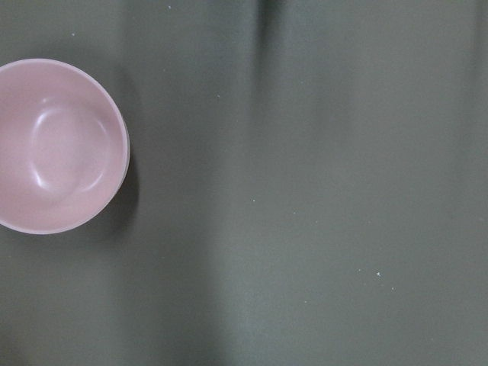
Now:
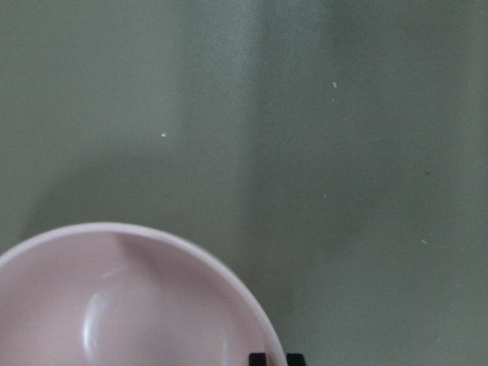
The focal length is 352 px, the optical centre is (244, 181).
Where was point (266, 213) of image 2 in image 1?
[130, 78]
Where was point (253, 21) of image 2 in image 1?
out of view
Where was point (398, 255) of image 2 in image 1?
[204, 103]
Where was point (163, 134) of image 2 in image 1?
[72, 33]
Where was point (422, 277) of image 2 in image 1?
[217, 115]
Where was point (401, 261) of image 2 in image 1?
[206, 107]
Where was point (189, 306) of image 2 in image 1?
[86, 129]
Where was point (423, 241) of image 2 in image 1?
[218, 95]
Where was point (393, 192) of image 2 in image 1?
[201, 67]
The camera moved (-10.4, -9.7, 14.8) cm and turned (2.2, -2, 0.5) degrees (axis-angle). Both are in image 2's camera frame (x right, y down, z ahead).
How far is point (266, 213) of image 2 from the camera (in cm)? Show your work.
In image 1: (130, 78)
Lens distortion: small
Without the rotation = (130, 78) rotated by (-2.2, 2, -0.5) degrees = (144, 94)
Disparity in x = 144 - 266 = -122 px
Pixels from centre = 144 - 244 = -100 px
Depth = (focal length · move right - pixels from centre · move ahead) / disparity = (352 · (-10.4) - (-100) · 14.8) / (-122) = (-3660.8 - (-1480)) / (-122) = -2180.8 / (-122) = 17.9 cm
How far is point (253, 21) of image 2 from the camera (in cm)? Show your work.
In image 1: out of view, so can't triangulate
Depth ≈ 18.0 cm
